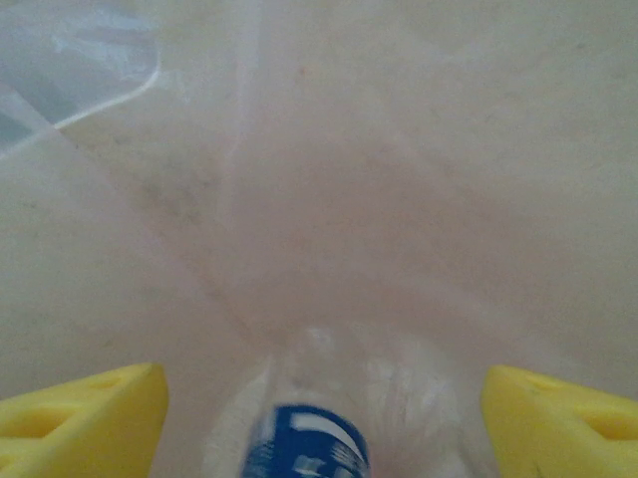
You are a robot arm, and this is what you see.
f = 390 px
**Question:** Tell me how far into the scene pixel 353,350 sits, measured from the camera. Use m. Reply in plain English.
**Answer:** The scene depth at pixel 353,350 is 0.305 metres.

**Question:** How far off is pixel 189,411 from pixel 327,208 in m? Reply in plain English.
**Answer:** In the real scene, pixel 327,208 and pixel 189,411 are separated by 0.203 metres, point to point.

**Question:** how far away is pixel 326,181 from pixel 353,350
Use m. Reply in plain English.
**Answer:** Measured point to point, pixel 353,350 and pixel 326,181 are 0.155 metres apart.

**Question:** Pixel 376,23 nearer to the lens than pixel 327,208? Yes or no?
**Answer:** Yes

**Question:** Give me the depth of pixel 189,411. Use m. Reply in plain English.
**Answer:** Pixel 189,411 lies at roughly 0.304 metres from the camera.

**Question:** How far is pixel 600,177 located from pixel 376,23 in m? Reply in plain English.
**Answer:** Pixel 600,177 and pixel 376,23 are 0.226 metres apart.

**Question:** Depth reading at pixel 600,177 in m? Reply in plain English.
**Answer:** Pixel 600,177 appears at a camera distance of 0.325 metres.

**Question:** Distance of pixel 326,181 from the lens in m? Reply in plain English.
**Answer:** The z-distance from the camera to pixel 326,181 is 0.367 metres.

